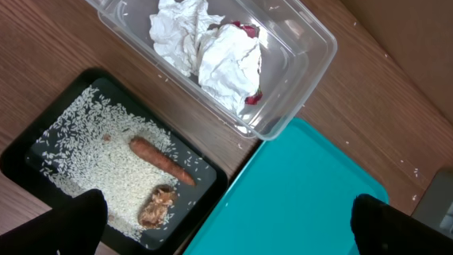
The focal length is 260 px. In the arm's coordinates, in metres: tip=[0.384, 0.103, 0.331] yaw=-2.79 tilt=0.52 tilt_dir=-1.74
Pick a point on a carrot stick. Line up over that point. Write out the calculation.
Carrot stick: pixel (143, 148)
Where the gripper would land: (173, 132)
Error right in the picture ~ -0.043 m
Error up in the picture ~ -0.022 m
Picture right, in the arm's axes = (cos(yaw), sin(yaw)) = (cos(-2.79), sin(-2.79)) = (-0.939, -0.344)
Picture up, in the arm's axes = (-sin(yaw), cos(yaw)) = (0.344, -0.939)
Move = error right * picture right + error up * picture up = -0.043 * (-0.939, -0.344) + (-0.022) * (0.344, -0.939) = (0.033, 0.035) m
New position = tip + move = (0.384, 0.103) + (0.033, 0.035) = (0.417, 0.138) m
Distance to move = sqrt(0.033**2 + 0.035**2) = 0.048 m
Already lined up (within 0.02 m)? 0.048 >= 0.02, so no
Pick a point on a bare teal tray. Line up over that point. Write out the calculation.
Bare teal tray: pixel (281, 214)
Where the gripper would land: (173, 132)
Error right in the picture ~ 0.193 m
Error up in the picture ~ -0.153 m
Picture right, in the arm's axes = (cos(yaw), sin(yaw)) = (cos(-2.79), sin(-2.79)) = (-0.939, -0.344)
Picture up, in the arm's axes = (-sin(yaw), cos(yaw)) = (0.344, -0.939)
Move = error right * picture right + error up * picture up = 0.193 * (-0.939, -0.344) + (-0.153) * (0.344, -0.939) = (-0.234, 0.077) m
New position = tip + move = (0.384, 0.103) + (-0.234, 0.077) = (0.150, 0.180) m
Distance to move = sqrt((-0.234)**2 + 0.077**2) = 0.246 m
Already lined up (within 0.02 m)? 0.246 >= 0.02, so no
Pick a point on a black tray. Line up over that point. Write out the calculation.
Black tray: pixel (20, 159)
Where the gripper would land: (173, 132)
Error right in the picture ~ -0.212 m
Error up in the picture ~ -0.036 m
Picture right, in the arm's axes = (cos(yaw), sin(yaw)) = (cos(-2.79), sin(-2.79)) = (-0.939, -0.344)
Picture up, in the arm's axes = (-sin(yaw), cos(yaw)) = (0.344, -0.939)
Move = error right * picture right + error up * picture up = -0.212 * (-0.939, -0.344) + (-0.036) * (0.344, -0.939) = (0.187, 0.107) m
New position = tip + move = (0.384, 0.103) + (0.187, 0.107) = (0.571, 0.210) m
Distance to move = sqrt(0.187**2 + 0.107**2) = 0.215 m
Already lined up (within 0.02 m)? 0.215 >= 0.02, so no
